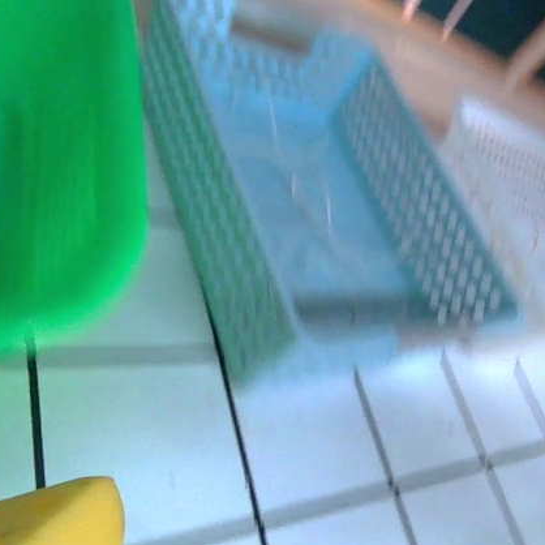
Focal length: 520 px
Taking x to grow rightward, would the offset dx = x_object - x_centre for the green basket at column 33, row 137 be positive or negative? negative
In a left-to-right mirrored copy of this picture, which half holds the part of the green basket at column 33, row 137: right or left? right
